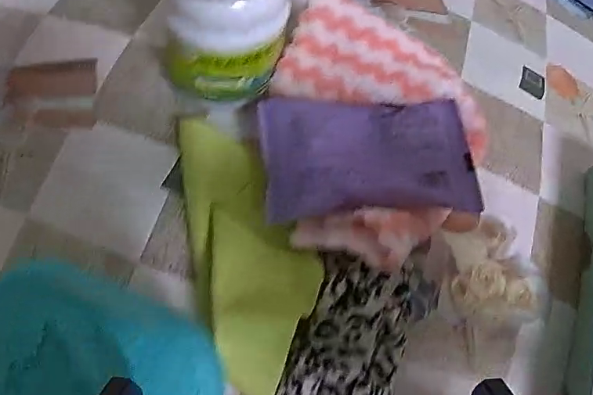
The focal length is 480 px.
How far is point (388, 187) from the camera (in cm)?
20.9
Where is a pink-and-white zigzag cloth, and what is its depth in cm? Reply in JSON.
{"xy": [370, 54], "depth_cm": 22.2}
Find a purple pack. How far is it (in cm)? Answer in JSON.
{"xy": [370, 156], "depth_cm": 21.5}
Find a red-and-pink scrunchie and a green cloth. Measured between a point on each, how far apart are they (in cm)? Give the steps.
Red-and-pink scrunchie: pixel (384, 235), depth ≈ 19.9 cm
Green cloth: pixel (250, 284), depth ≈ 19.9 cm
Difference across the image ≈ 5.9 cm
Depth difference = 19.9 − 19.9 = 0.0 cm
Distance = √(difference across the image² + depth difference²) = √(5.9² + 0.0²) = 5.9 cm
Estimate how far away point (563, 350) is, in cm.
24.4
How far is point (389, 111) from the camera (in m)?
0.23
